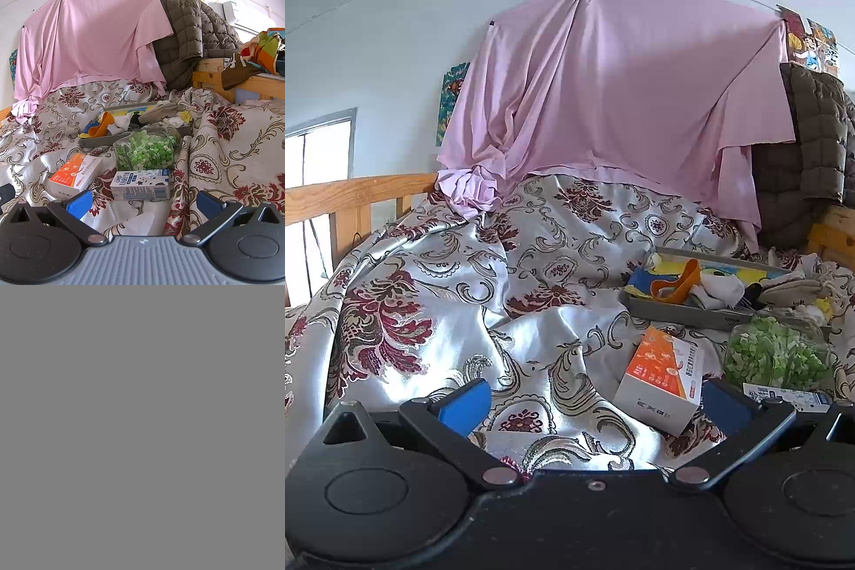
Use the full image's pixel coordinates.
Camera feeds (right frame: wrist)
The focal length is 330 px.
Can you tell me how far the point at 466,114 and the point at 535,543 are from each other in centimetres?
135.7

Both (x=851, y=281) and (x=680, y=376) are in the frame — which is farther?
(x=851, y=281)

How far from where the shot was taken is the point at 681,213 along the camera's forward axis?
823 millimetres

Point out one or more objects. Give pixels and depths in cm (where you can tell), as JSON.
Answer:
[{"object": "beige drawstring pouch", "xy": [795, 290], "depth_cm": 43.1}, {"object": "orange-and-white box", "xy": [659, 377], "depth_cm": 29.9}, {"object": "grey tray", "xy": [677, 313], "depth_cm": 49.9}, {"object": "orange band", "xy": [679, 284]}]

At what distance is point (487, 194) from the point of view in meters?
0.924

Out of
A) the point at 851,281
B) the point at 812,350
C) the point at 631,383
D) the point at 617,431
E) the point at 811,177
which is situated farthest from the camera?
the point at 811,177

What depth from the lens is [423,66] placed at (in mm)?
1124

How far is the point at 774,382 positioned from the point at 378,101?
1.741 metres

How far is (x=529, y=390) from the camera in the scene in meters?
0.301

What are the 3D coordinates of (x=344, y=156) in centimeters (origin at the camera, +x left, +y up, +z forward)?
(113.0, 64.8, 124.9)

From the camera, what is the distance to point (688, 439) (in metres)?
0.265

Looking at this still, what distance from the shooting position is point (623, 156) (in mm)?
1120

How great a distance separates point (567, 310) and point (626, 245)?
0.366 meters

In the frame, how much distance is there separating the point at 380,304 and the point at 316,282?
1.615 metres

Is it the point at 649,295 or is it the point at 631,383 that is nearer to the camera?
the point at 631,383

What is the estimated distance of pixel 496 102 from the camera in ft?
3.674

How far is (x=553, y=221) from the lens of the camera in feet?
2.485

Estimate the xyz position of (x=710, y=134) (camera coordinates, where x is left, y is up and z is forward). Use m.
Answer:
(-0.511, 0.572, 1.059)
